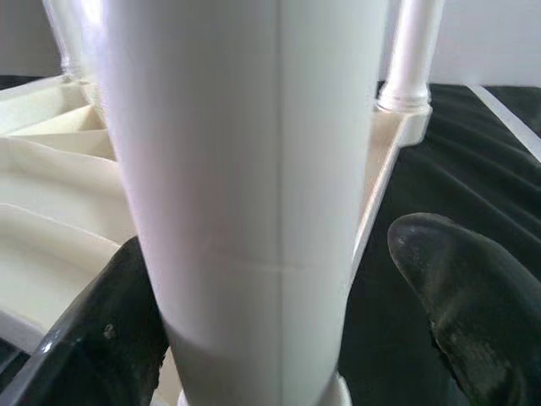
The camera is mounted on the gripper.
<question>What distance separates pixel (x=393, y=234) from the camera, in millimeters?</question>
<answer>94 millimeters.</answer>
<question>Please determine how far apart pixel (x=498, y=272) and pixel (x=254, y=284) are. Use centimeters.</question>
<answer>4.7 centimeters.</answer>
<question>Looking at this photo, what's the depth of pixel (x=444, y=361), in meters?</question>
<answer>0.071 meters.</answer>
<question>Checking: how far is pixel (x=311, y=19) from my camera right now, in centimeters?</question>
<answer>4.0 centimeters.</answer>
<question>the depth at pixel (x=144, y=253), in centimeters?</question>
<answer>6.4 centimeters.</answer>
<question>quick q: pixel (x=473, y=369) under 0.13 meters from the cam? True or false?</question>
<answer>True.</answer>
